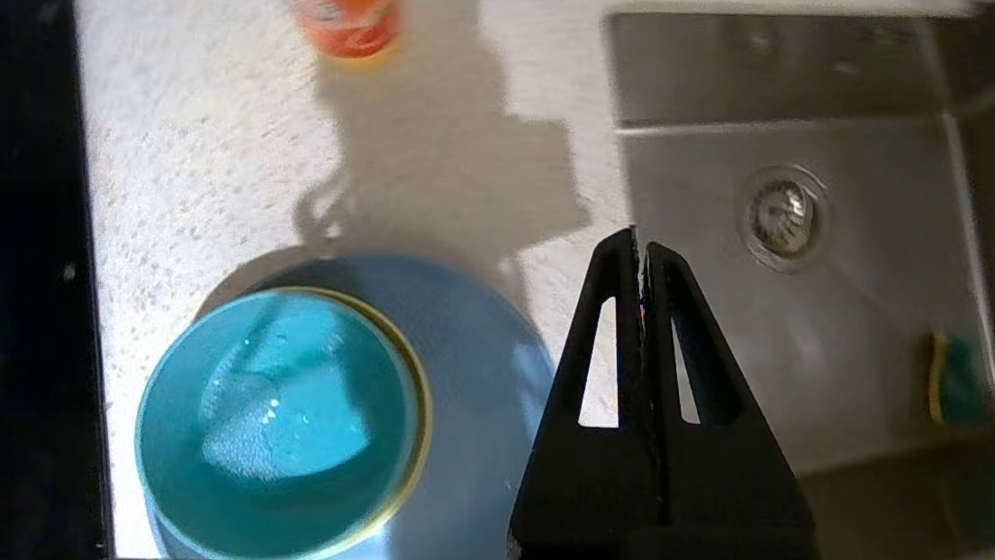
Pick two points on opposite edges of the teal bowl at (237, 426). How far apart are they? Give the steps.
Real size ≈ 12.1 cm
Opposite edges: (137, 426), (422, 426)
Size in pixels = 422 - 137 = 285 px
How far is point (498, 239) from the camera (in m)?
0.343
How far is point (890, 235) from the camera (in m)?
0.677
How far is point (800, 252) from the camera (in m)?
0.651
